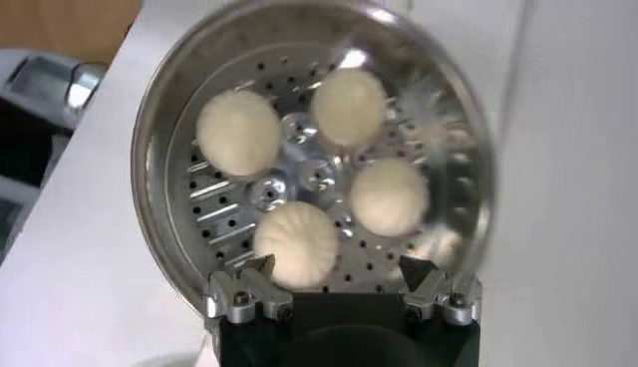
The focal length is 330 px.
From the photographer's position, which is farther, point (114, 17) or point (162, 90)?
point (114, 17)

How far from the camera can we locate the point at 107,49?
1094mm

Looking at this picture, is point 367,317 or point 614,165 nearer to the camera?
point 367,317

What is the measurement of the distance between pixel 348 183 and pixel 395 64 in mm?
131

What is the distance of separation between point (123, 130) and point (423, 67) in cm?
38.3

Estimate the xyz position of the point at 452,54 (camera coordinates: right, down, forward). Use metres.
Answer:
(0.225, -0.227, 0.566)

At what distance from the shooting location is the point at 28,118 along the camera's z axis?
730mm

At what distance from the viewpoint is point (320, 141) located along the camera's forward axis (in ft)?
1.075

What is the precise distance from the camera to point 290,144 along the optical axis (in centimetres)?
32.1

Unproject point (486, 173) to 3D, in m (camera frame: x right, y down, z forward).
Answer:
(0.143, -0.010, 0.284)

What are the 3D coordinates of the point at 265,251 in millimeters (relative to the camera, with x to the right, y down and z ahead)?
(-46, 54, 265)

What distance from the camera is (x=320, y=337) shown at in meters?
0.130

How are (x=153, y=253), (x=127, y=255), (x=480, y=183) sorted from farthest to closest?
(x=127, y=255), (x=480, y=183), (x=153, y=253)

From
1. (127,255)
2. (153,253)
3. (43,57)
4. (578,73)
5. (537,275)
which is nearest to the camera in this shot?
(153,253)

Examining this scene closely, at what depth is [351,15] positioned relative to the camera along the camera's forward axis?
0.298m

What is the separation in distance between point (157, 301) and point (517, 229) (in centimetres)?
53.0

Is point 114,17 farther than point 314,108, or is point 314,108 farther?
point 114,17

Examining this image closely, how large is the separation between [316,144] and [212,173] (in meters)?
0.103

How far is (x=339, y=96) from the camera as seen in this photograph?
0.982 ft

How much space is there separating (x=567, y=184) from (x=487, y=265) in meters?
0.206

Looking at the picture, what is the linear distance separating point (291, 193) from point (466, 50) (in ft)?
1.501

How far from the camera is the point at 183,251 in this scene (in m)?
0.278

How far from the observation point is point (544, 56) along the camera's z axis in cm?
56.2
